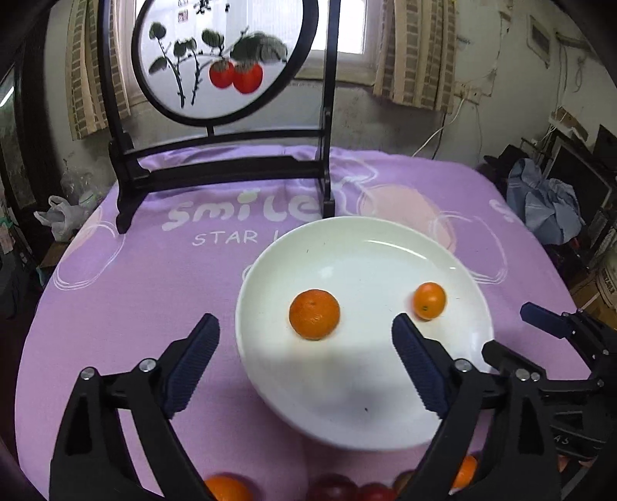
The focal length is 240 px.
is the orange fruit seen at x=313, y=310 less than 0.8 inches across
Return JSON.
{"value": false}

Considering only the image's vertical axis, to reach the white plate seen at x=343, y=388, which way does the orange fruit seen at x=313, y=310 need to move? Return JSON.
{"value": "down"}

